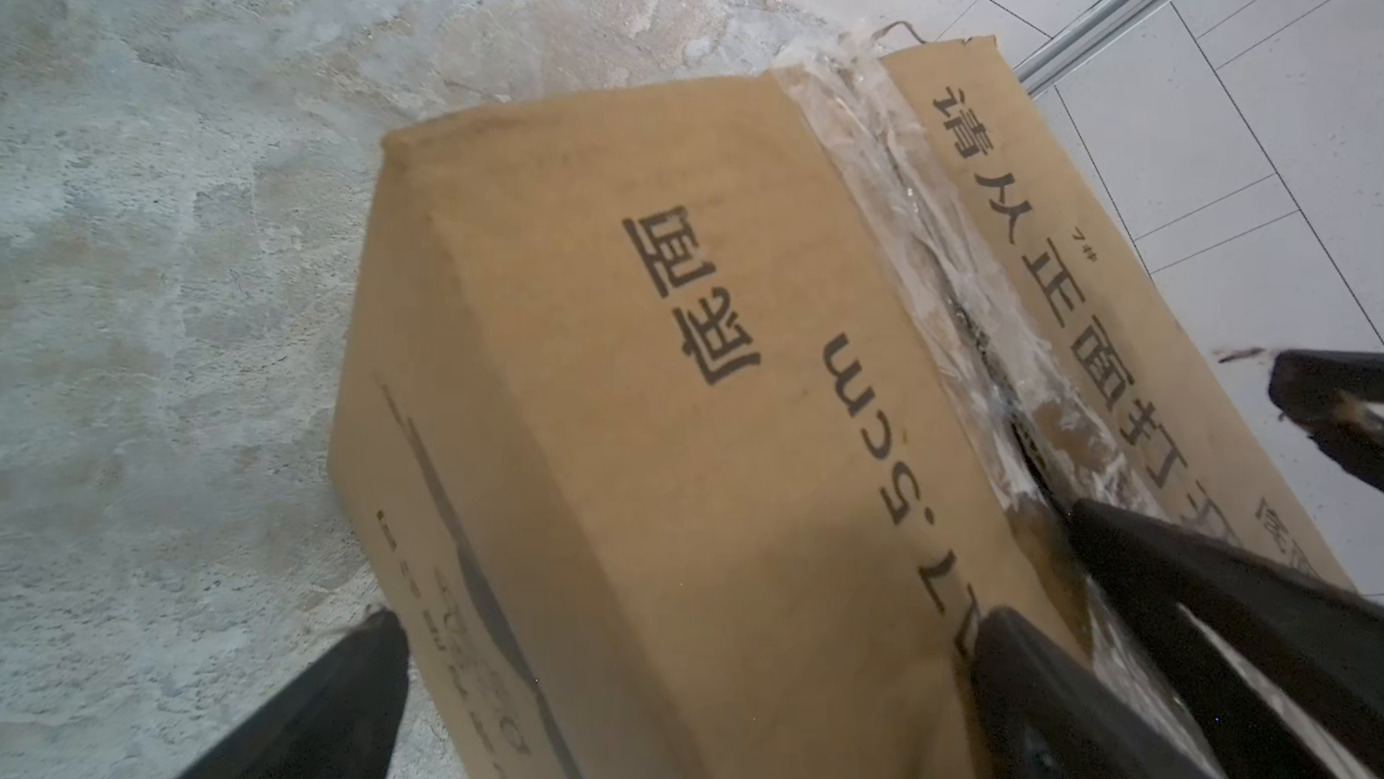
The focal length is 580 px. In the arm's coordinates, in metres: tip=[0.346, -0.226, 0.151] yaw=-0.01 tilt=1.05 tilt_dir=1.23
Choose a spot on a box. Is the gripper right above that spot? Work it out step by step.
Box: at (694, 520)
Going straight down, the gripper lands at: (682, 644)
Offset right in the picture: about -0.014 m (measured in the arm's xy plane; from this camera angle, the point appears right of the landing spot)
Offset up in the picture: about 0.012 m
Picture right, in the arm's axes = (cos(yaw), sin(yaw)) = (cos(-0.01), sin(-0.01)) = (1.000, -0.010)
Picture up, in the arm's axes = (-sin(yaw), cos(yaw)) = (0.010, 1.000)
Move = offset right * picture right + offset up * picture up = -0.014 * (1.000, -0.010) + 0.012 * (0.010, 1.000) = (-0.014, 0.012) m
Target = tip + move = (0.346, -0.226) + (-0.014, 0.012) = (0.332, -0.214) m
Length of the move = sqrt((-0.014)^2 + 0.012^2) = 0.018 m
Lined up (within 0.02 m)? 0.018 < 0.02, so yes
